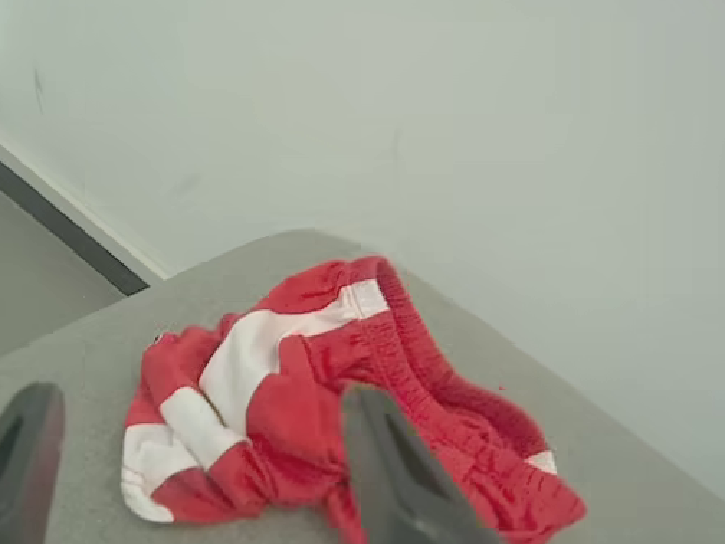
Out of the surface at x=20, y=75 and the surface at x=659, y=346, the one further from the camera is the surface at x=20, y=75.
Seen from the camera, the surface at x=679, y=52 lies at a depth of 66.1 cm.
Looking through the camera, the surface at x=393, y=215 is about 76.2 cm away.
